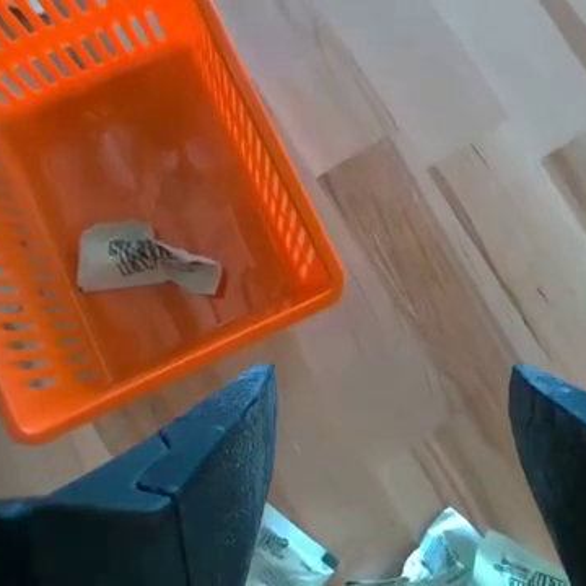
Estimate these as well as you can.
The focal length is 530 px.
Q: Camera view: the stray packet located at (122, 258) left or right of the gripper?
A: left
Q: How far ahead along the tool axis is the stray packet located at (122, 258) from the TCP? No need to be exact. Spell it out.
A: eleven centimetres
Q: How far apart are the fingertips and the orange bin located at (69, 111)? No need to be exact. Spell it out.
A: twenty centimetres
